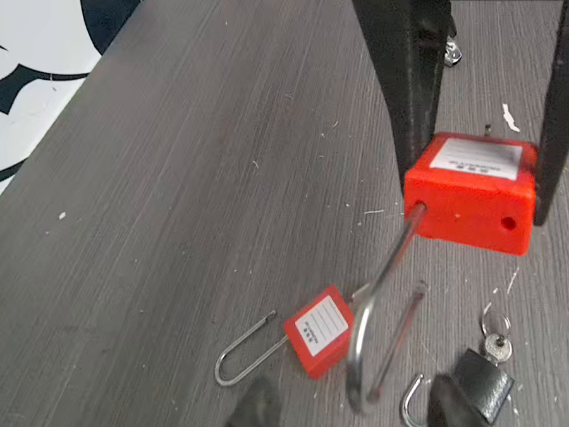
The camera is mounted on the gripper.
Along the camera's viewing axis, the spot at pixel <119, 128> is 0.545 metres out.
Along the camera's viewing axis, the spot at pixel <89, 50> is 0.680 metres out.
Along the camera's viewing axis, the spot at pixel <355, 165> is 0.391 metres out.
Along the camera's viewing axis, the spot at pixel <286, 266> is 0.364 metres out.
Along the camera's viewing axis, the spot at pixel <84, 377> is 0.379 metres out.
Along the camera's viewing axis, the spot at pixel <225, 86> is 0.522 metres out.
